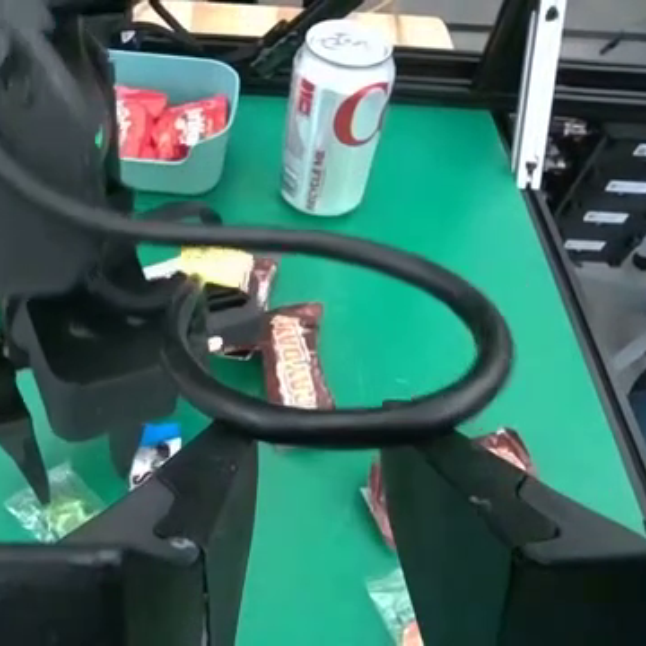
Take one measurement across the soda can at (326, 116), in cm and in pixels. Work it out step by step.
Physical span ~ 6.2 cm
Edge pixels: (288, 112), (382, 124)
Span in pixels = sqrt((382 - 288)**2 + (124 - 112)**2) = 95 px
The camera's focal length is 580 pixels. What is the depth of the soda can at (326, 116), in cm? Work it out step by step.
Depth = focal length * physical span / span in pixels = 580 * 6.2 / 95 = 37.9 cm
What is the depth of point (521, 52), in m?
0.491
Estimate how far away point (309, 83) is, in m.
0.358
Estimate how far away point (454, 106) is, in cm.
53.5
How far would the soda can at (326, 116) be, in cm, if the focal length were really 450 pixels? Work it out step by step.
Depth = focal length * physical span / span in pixels = 450 * 6.2 / 95 = 29.4 cm
